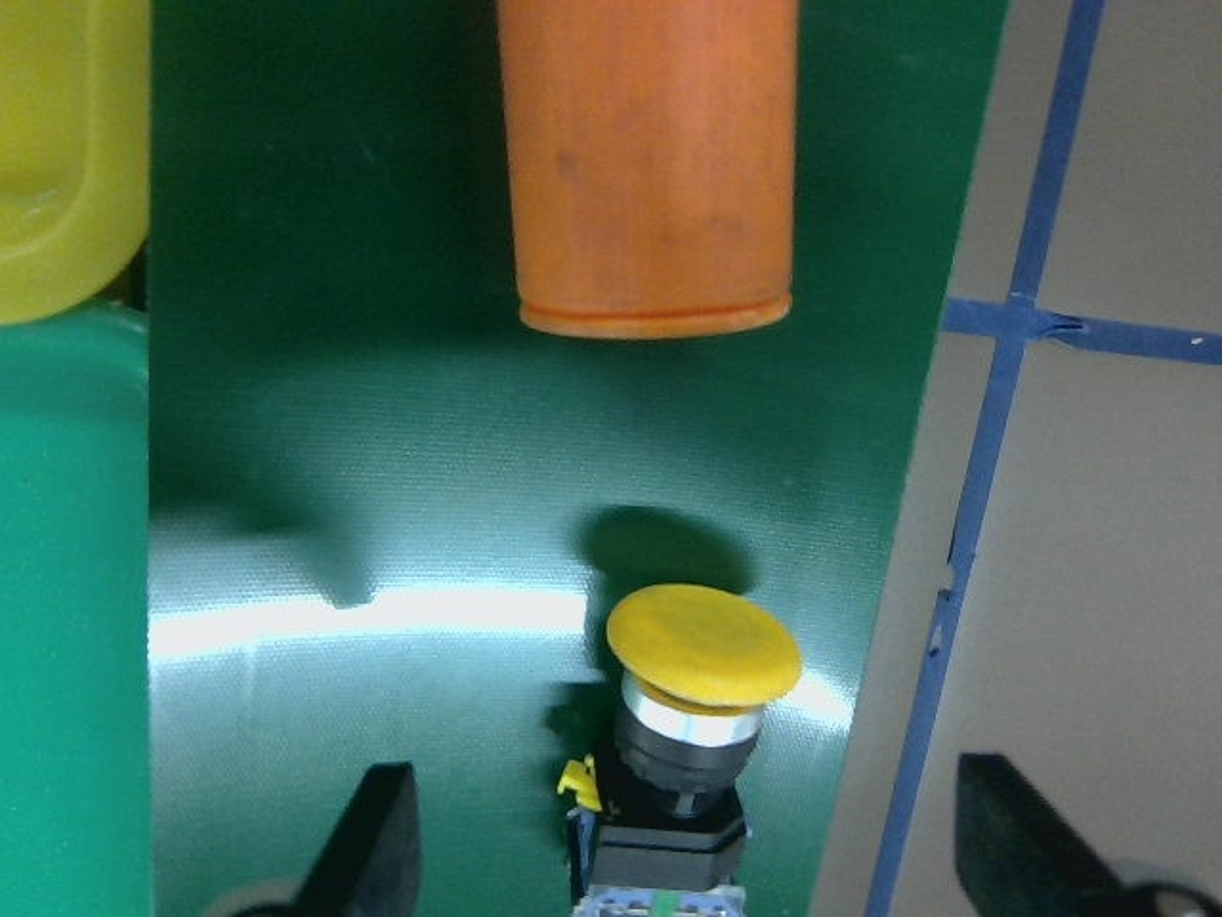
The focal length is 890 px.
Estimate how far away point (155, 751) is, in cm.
17.3
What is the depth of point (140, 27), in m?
0.17
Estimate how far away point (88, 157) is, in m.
0.18
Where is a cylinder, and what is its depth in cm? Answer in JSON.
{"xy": [646, 106], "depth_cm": 12.5}
